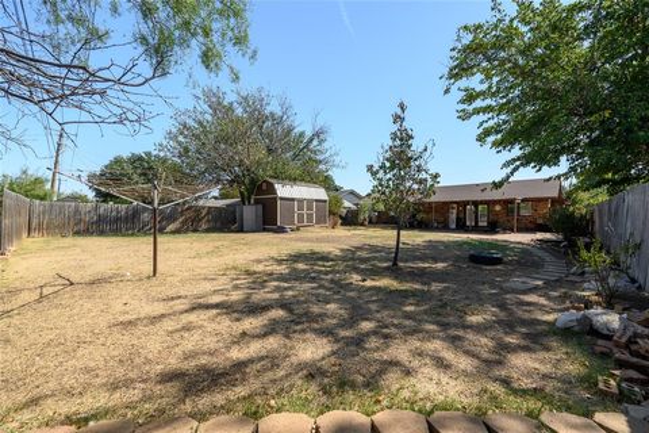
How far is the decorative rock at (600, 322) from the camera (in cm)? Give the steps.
Endpoints: (585, 315), (620, 315)
True size ≈ 37.6 cm
Apparent size = 620 − 585 = 35 px
Focal length ≈ 350 px
Depth = focal length × true size / apparent size = 350 × 37.6 / 35 = 376.0 cm
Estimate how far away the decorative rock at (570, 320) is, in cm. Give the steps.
Endpoints: (555, 320), (582, 317)
True size ≈ 31.8 cm
Apparent size = √((582 − 555)² + (320 − 317)²) = 27 px
Depth = focal length × true size / apparent size = 350 × 31.8 / 27 = 412.2 cm
